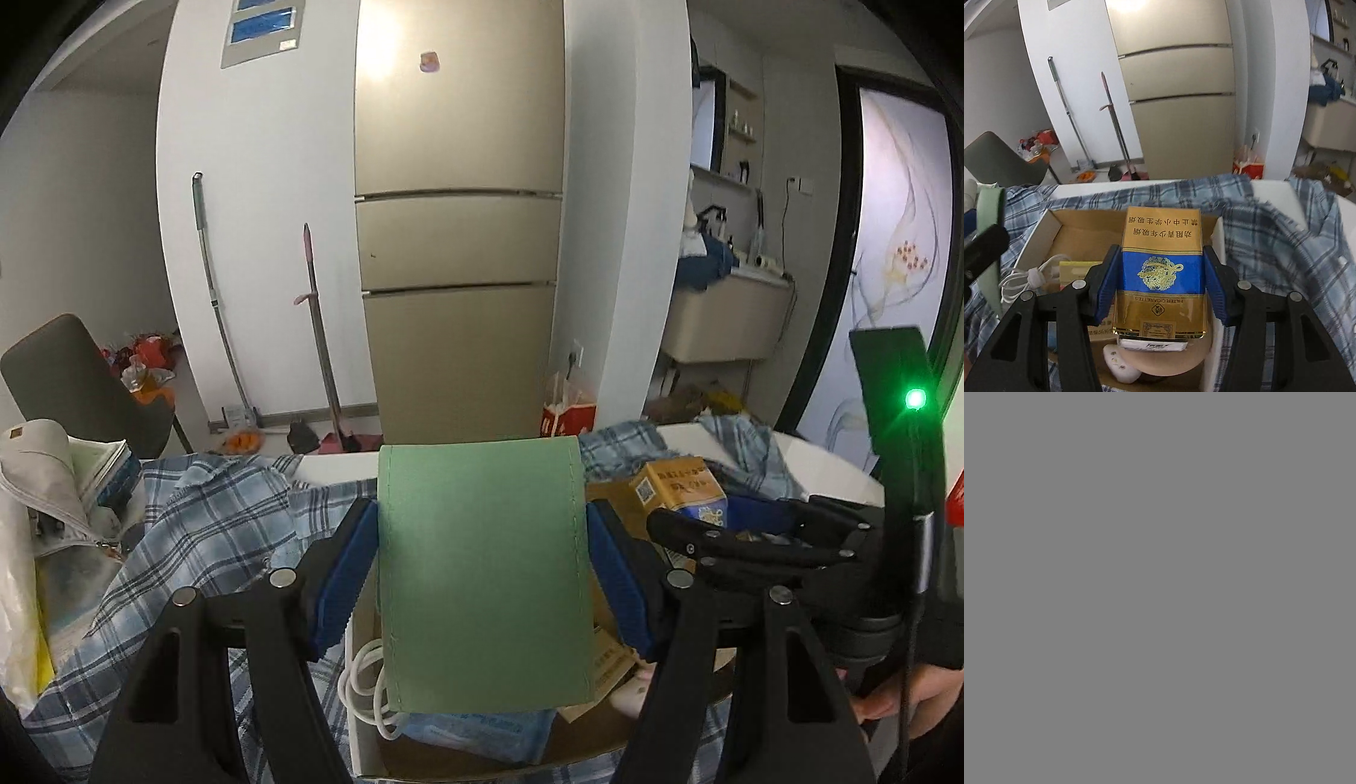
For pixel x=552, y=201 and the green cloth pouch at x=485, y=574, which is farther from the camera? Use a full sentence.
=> Of pixel x=552, y=201 and the green cloth pouch at x=485, y=574, the camera is farther from pixel x=552, y=201.
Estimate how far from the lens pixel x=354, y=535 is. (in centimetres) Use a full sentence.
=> The camera is separated from pixel x=354, y=535 by 9.2 centimeters.
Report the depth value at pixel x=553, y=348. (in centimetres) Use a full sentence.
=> Measured from the camera, pixel x=553, y=348 is 165.4 centimeters away.
